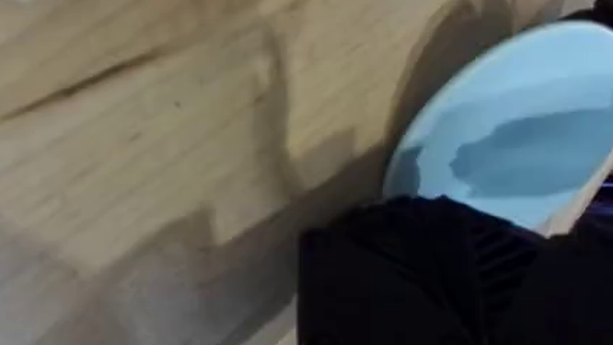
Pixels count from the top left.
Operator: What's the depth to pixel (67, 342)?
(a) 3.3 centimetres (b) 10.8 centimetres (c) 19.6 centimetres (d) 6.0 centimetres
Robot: b
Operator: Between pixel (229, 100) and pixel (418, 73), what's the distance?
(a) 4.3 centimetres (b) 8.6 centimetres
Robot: b
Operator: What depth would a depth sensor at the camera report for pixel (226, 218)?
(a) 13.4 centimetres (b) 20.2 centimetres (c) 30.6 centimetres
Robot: a
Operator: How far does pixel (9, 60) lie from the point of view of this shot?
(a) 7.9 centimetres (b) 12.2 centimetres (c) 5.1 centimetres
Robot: a
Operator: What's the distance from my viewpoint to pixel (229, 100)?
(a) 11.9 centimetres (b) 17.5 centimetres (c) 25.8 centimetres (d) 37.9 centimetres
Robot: a
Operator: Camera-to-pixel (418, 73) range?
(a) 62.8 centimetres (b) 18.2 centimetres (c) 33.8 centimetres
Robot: b
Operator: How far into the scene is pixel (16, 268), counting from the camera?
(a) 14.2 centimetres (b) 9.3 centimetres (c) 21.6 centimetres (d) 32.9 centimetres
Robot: b
